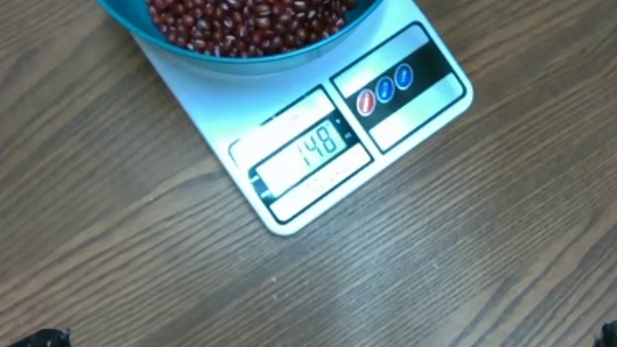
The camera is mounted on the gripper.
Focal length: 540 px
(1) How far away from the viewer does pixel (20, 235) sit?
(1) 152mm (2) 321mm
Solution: 2
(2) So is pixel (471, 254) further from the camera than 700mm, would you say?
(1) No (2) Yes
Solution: 1
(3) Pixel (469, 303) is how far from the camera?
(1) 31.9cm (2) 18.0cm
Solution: 1
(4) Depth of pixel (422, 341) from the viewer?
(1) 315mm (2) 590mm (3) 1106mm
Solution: 1
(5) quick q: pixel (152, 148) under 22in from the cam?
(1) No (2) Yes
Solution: 2
